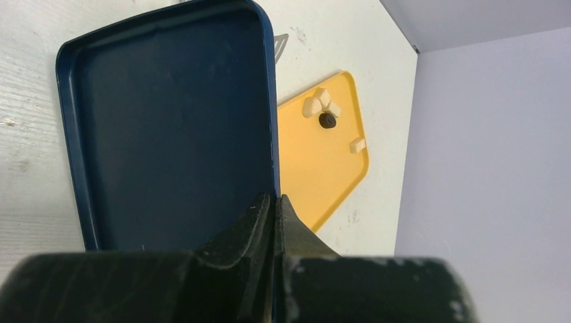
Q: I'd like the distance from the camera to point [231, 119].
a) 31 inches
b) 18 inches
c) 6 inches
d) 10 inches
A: c)
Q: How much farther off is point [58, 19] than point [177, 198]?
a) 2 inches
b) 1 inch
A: a)
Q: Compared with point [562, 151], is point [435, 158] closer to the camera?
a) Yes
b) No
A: b)
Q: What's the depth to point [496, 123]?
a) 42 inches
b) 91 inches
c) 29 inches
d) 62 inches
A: c)
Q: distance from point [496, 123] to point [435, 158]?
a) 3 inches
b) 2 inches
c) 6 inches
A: c)
